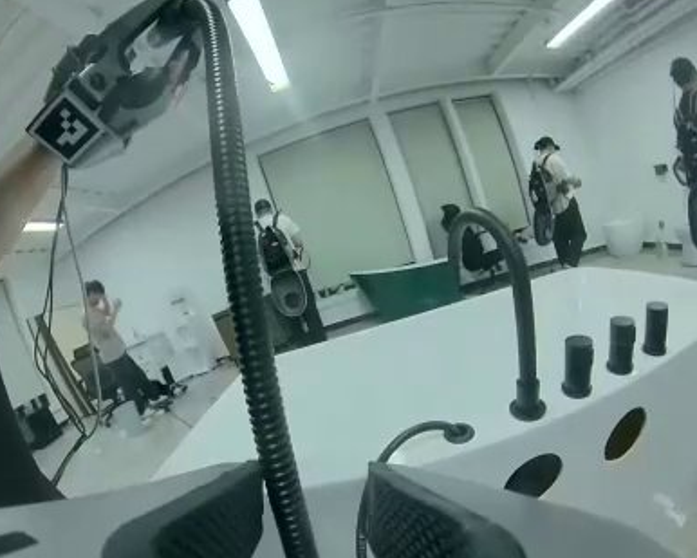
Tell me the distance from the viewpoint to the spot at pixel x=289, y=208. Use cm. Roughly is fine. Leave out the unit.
355
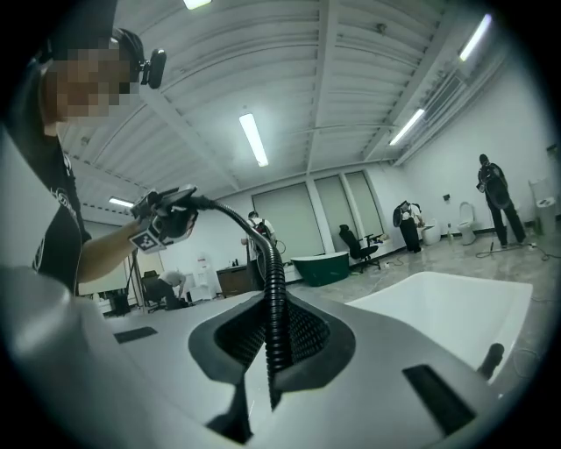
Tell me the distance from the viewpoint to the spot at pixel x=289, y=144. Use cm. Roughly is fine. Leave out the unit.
235
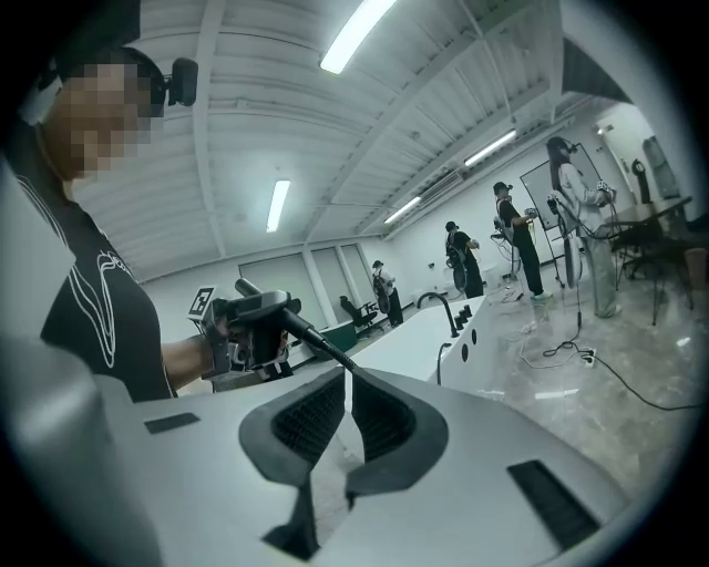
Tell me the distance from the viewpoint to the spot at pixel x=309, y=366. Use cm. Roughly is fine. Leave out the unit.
314
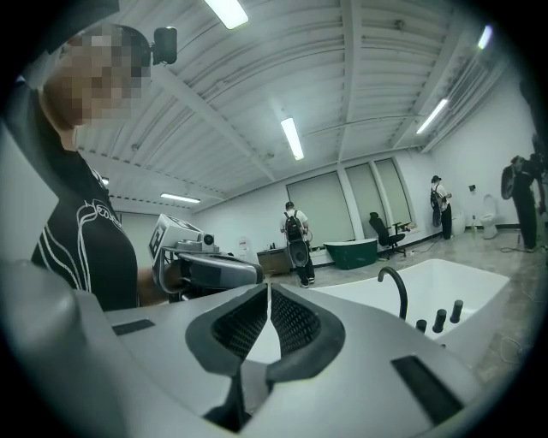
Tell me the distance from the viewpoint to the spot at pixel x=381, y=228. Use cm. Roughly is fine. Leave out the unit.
259
